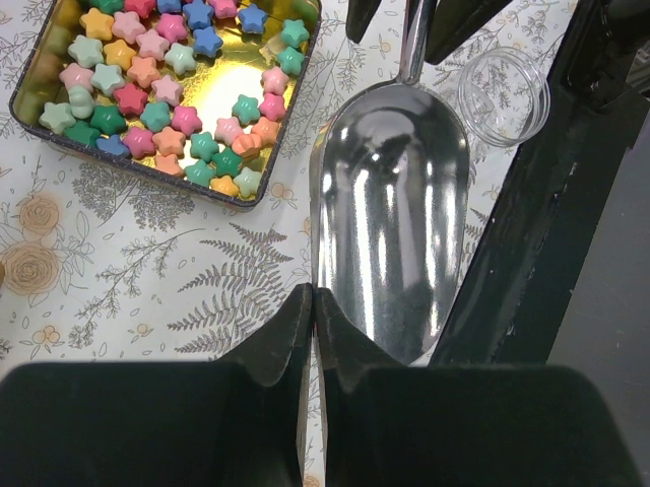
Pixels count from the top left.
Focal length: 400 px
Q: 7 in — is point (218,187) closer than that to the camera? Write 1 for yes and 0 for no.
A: 0
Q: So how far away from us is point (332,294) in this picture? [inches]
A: 5.2
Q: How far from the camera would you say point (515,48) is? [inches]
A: 16.1
